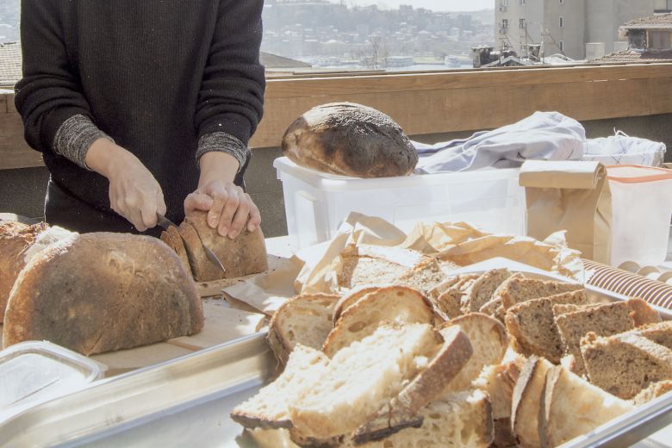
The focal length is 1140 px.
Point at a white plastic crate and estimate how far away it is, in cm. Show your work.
Location: (399, 200)
Edge pixels: (285, 202), (523, 200)
Span in the image = √((523 - 285)² + (202 - 200)²) = 238 px
Real span ≈ 42.7 cm
Distance = focal length · real span / span in the image = 1140 · 42.7 / 238 = 204.5 cm
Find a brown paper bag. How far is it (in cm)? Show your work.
Location: (569, 204)
Edge pixels: (530, 160), (610, 260)
Span in the image = √((610 - 530)² + (260 - 160)²) = 128 px
Real span ≈ 20.7 cm
Distance = focal length · real span / span in the image = 1140 · 20.7 / 128 = 184.4 cm
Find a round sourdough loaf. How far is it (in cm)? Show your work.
Location: (350, 142)
Edge pixels: (284, 133), (415, 152)
Span in the image = √((415 - 284)² + (152 - 133)²) = 132 px
Real span ≈ 24.5 cm
Distance = focal length · real span / span in the image = 1140 · 24.5 / 132 = 211.6 cm
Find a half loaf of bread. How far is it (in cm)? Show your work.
Location: (224, 249)
Edge pixels: (180, 234), (267, 264)
Span in the image = √((267 - 180)² + (264 - 234)²) = 92 px
Real span ≈ 15.7 cm
Distance = focal length · real span / span in the image = 1140 · 15.7 / 92 = 194.5 cm
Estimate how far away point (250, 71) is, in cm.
223.5
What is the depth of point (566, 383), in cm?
124.8
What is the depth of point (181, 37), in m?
2.201
